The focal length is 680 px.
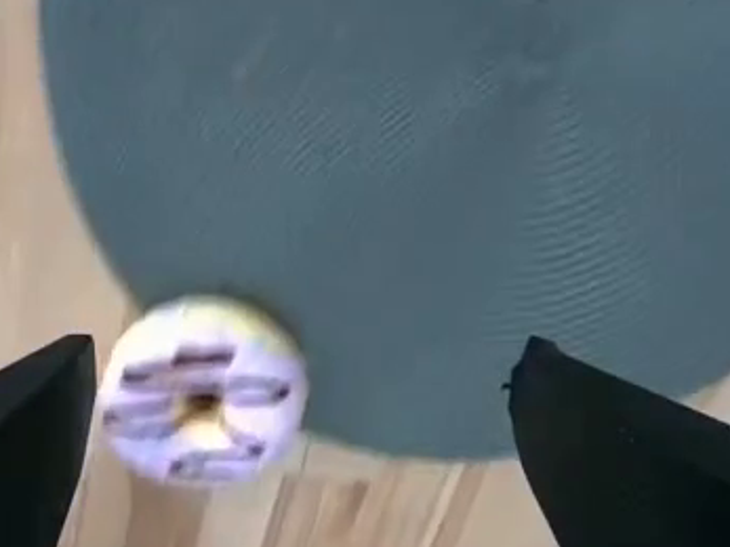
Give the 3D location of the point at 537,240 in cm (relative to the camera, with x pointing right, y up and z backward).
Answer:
(7.2, 1.4, -30.7)

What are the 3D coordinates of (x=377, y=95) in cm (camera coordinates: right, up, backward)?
(0.4, 6.8, -26.5)

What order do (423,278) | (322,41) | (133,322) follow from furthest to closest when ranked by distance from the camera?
1. (423,278)
2. (133,322)
3. (322,41)

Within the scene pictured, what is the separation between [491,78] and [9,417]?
24.0 centimetres

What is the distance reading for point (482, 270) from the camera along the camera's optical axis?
12.05 inches

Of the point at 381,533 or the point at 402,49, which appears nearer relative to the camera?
the point at 402,49

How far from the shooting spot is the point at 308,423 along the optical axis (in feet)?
1.040

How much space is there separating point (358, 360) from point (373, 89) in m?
0.119

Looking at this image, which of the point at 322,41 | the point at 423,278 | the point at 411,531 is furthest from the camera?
the point at 411,531

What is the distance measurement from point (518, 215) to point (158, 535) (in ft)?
0.740

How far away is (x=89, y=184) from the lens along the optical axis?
0.248 m

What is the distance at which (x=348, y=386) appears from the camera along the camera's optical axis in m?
0.314

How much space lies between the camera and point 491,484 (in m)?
0.360

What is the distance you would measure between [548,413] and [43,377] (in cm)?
6.9

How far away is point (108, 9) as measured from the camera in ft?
0.744

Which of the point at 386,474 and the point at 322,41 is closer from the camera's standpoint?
the point at 322,41

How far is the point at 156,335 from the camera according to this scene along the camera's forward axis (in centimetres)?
25.1

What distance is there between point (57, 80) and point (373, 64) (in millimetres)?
117

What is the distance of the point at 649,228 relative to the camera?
318 mm

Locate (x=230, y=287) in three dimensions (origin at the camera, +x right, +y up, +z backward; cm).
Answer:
(-5.7, -0.6, -28.0)

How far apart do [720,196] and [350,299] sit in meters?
0.166

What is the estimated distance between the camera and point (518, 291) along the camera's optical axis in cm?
31.5

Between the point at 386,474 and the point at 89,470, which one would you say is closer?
the point at 89,470
